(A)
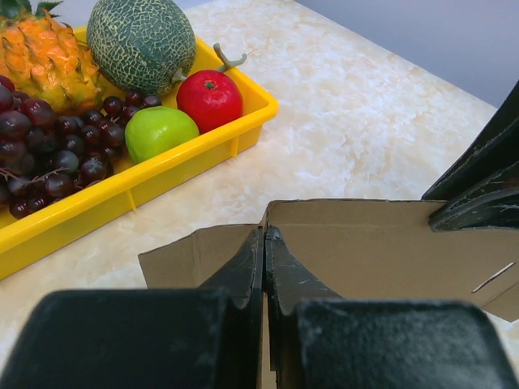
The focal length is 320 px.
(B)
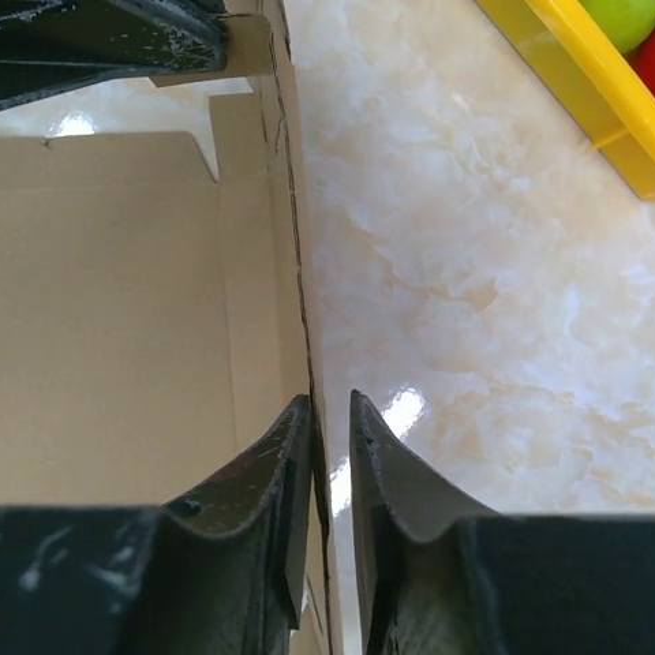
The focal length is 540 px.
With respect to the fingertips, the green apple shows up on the right side of the frame.
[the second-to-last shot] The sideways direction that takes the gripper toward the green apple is left.
